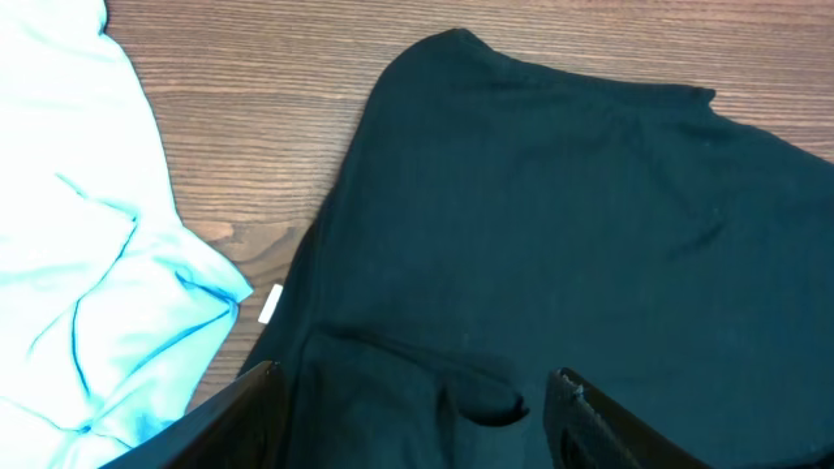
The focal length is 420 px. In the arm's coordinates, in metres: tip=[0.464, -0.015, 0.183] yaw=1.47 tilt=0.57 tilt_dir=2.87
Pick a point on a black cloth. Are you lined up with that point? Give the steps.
Black cloth: at (577, 227)
Spot straight below the gripper: (384, 316)
Error right in the image ≈ 0.134 m
Error up in the image ≈ 0.063 m
Image right, in the arm's axes = (cos(yaw), sin(yaw)) = (cos(1.47), sin(1.47)) = (0.101, 0.995)
Image up, in the arm's axes = (-sin(yaw), cos(yaw)) = (-0.995, 0.101)
Move = error right · image right + error up · image up = 0.134 · (0.101, 0.995) + 0.063 · (-0.995, 0.101) = (-0.049, 0.140) m
New position = tip + move = (0.464, -0.015) + (-0.049, 0.140) = (0.415, 0.125) m
Distance to move = √((-0.049)² + 0.140²) = 0.148 m
Lined up (within 0.02 m)? 0.148 ≥ 0.02, so no
